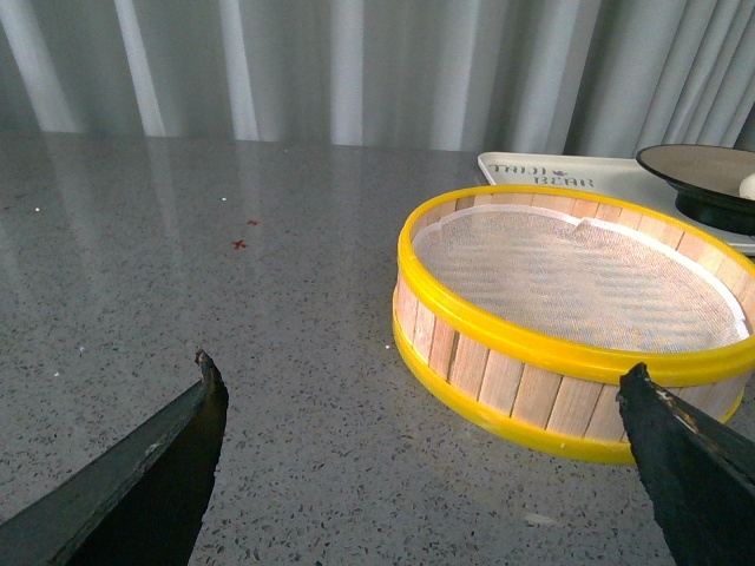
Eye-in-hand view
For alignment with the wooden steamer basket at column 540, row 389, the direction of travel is right.
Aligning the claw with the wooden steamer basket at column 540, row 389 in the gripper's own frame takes 6.8 centimeters right and 8.1 centimeters down.
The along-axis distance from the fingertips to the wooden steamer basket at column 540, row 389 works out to 9.0 centimeters.
